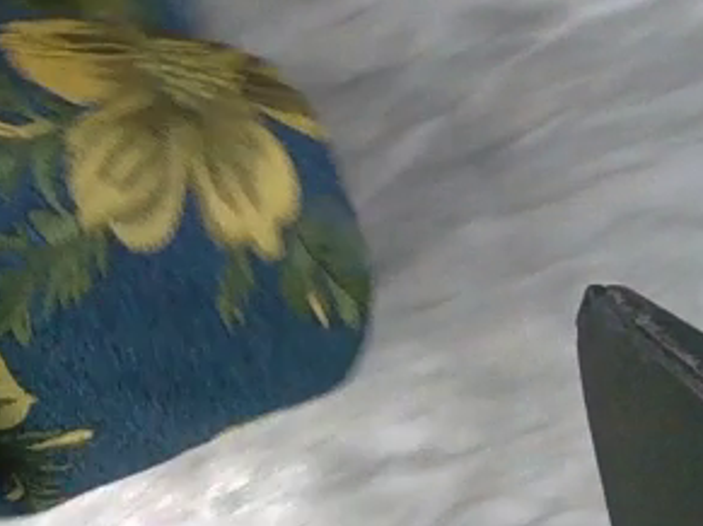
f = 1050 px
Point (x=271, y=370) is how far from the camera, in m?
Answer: 0.144
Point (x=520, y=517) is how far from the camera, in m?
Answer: 0.203
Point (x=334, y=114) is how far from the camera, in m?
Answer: 0.190
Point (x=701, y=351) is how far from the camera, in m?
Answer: 0.114
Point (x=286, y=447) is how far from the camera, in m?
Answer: 0.203
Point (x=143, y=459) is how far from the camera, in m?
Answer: 0.137
